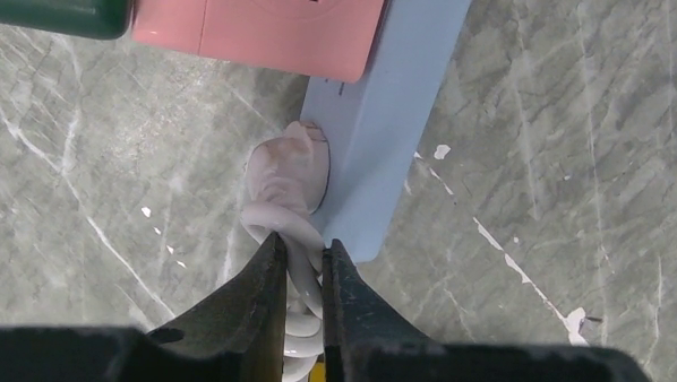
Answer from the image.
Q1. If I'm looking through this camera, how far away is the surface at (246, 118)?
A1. 0.194 m

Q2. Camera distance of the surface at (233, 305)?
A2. 0.090 m

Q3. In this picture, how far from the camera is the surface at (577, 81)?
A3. 0.201 m

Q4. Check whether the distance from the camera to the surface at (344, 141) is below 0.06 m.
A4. no

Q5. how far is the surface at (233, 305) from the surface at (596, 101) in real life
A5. 0.182 m

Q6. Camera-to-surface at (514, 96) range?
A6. 0.201 m

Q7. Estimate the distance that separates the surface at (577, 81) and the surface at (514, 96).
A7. 0.027 m

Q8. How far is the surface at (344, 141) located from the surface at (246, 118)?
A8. 0.058 m

